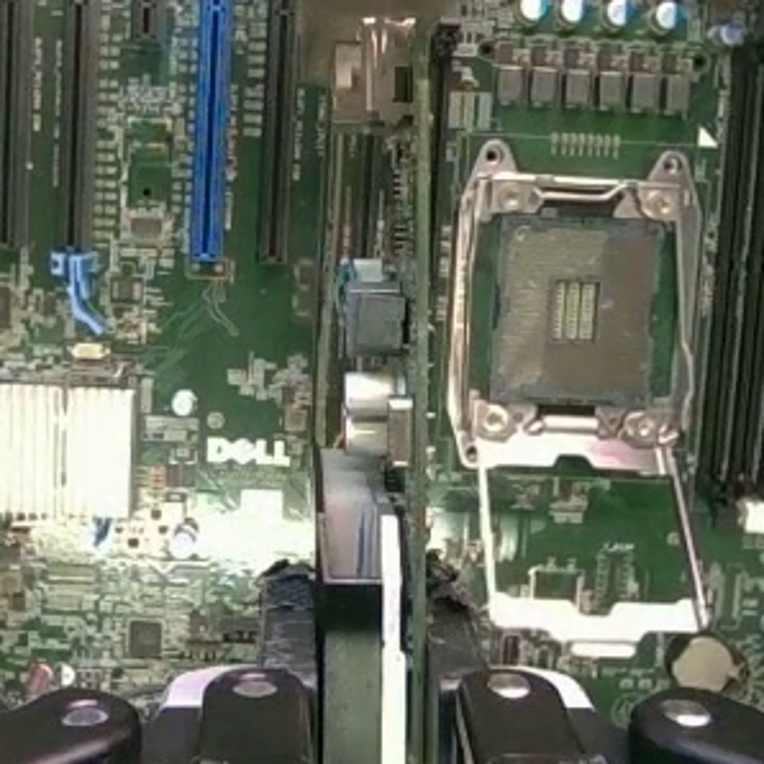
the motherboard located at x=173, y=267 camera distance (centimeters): 32
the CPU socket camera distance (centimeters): 32
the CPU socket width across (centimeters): 8
